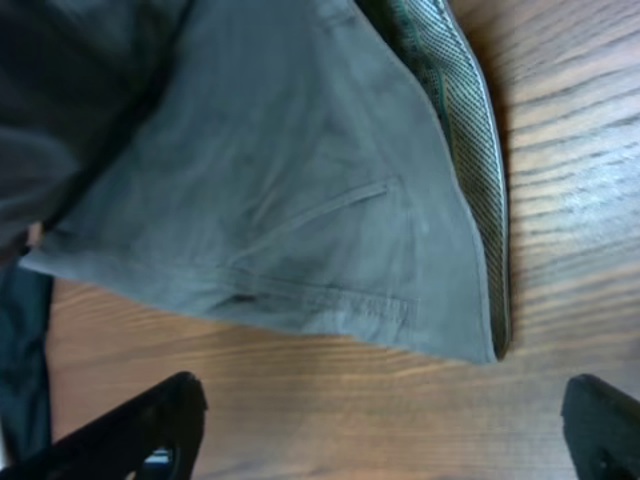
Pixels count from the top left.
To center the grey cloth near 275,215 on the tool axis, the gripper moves 6.3 cm to the left and 2.0 cm down.
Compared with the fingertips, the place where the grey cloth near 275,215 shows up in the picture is higher.
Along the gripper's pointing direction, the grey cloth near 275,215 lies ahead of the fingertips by 16.0 cm.
